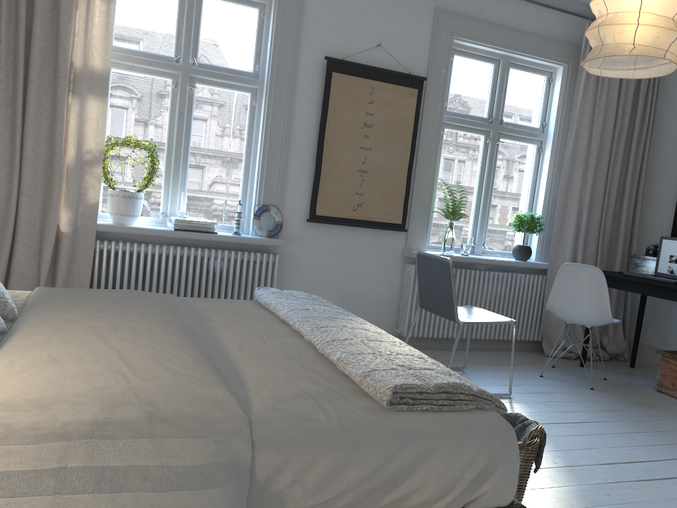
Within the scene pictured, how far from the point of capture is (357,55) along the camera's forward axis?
13.5 feet

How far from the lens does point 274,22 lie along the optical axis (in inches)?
153

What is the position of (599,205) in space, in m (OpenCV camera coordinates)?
(2.10, -0.48, 4.72)

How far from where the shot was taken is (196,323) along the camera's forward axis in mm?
2075

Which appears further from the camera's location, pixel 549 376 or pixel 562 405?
pixel 549 376

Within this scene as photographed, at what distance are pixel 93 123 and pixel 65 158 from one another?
0.84 feet

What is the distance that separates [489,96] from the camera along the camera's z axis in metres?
4.66

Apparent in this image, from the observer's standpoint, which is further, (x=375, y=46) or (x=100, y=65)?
(x=375, y=46)

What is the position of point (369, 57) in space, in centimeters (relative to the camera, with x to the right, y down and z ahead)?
(22, -146, 415)

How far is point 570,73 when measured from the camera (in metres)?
4.75

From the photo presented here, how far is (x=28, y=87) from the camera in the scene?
3209 mm

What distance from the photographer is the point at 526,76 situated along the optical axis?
4777 mm

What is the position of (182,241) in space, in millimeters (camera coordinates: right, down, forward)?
(-1026, -152, 3863)

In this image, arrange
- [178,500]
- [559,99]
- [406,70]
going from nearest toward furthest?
1. [178,500]
2. [406,70]
3. [559,99]

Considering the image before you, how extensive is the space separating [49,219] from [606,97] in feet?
13.4

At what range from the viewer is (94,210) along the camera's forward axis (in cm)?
346

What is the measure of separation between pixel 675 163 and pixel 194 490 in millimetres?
4860

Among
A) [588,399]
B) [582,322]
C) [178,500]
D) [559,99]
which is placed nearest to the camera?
[178,500]

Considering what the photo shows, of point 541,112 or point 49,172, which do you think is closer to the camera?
point 49,172

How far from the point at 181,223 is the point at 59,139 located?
0.83 metres

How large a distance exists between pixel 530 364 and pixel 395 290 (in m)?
1.16

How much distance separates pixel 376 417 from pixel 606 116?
4169mm

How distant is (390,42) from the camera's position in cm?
419
